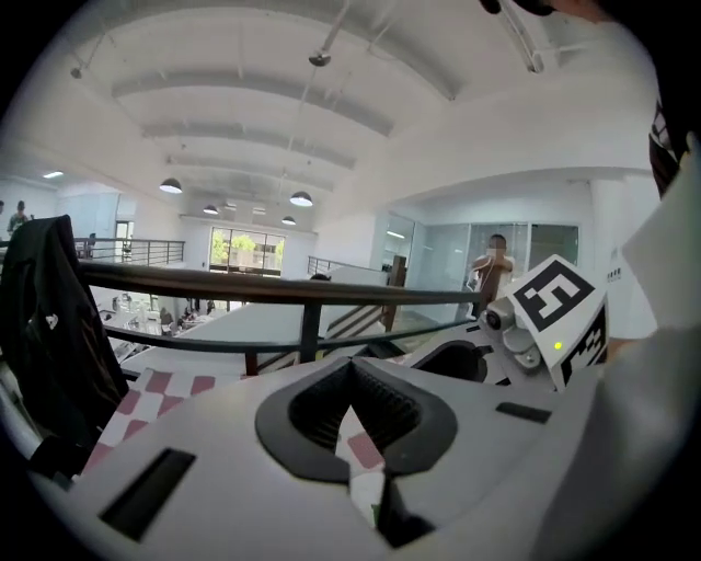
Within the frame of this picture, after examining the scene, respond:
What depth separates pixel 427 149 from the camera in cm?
189.0

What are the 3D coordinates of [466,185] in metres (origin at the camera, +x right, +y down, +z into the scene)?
(1.348, -1.090, 1.551)

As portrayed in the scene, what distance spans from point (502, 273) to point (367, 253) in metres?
2.612

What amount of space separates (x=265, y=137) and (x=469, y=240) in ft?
17.038

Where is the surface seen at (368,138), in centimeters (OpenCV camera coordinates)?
(37.6, -292.0, 282.2)

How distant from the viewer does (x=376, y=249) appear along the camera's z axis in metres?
3.539

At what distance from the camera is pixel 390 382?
0.229ft

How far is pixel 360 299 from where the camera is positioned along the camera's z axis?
587 mm

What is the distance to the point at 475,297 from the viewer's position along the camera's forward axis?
1072 millimetres

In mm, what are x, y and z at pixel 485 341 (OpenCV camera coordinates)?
(129, 60, 127)

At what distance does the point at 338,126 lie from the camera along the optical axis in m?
2.565

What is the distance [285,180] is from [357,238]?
3.006 m

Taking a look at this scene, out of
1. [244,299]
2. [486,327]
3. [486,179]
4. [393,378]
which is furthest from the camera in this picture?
[486,179]

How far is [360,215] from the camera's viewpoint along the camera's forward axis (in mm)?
3830

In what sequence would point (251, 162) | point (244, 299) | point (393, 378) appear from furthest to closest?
point (251, 162) → point (244, 299) → point (393, 378)

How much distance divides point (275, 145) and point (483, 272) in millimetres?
4525

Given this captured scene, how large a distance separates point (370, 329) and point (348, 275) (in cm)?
92.0

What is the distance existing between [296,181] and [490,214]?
5.018 meters

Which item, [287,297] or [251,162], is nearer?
[287,297]

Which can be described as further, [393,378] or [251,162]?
[251,162]

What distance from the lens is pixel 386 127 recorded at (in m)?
2.506

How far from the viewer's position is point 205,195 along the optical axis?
4.602 meters

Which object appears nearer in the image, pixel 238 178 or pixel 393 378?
pixel 393 378
